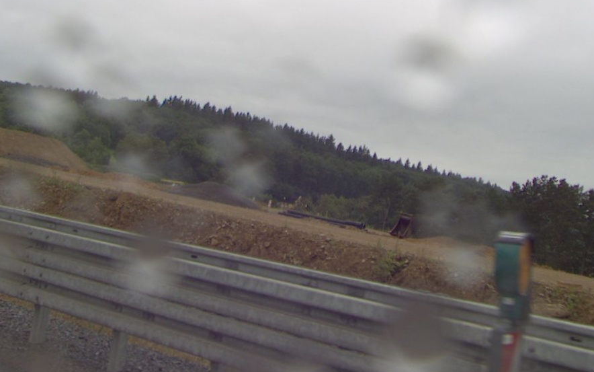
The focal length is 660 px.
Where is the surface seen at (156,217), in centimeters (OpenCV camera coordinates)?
(-338, 73, 1582)

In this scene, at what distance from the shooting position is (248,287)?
451 centimetres

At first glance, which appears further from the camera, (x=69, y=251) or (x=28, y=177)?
(x=28, y=177)

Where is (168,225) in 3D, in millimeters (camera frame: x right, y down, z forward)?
(-3040, 897, 15520)

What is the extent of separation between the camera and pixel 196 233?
15.0m

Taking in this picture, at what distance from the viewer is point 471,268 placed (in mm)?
12206

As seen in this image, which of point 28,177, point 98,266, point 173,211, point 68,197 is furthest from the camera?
point 28,177

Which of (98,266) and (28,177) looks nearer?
(98,266)

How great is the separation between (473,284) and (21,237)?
7.96 m

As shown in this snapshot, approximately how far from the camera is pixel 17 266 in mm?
5794

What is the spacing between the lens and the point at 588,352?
32.8 feet

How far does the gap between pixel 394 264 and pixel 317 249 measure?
1.65m

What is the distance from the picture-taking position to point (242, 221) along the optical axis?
14979 mm

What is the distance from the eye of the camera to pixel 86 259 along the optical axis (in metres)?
5.44

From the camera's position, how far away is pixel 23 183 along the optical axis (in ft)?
57.7

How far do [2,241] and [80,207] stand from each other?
36.3ft

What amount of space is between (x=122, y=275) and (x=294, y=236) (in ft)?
29.4

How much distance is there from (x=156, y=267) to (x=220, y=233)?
386 inches

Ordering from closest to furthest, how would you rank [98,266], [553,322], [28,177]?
[553,322] < [98,266] < [28,177]

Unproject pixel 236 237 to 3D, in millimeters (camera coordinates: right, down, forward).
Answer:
(-1326, 1095, 14479)

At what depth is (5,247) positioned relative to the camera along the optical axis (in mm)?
5877

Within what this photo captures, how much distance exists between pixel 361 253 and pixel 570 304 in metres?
3.85

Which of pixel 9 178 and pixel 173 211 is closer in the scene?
pixel 173 211
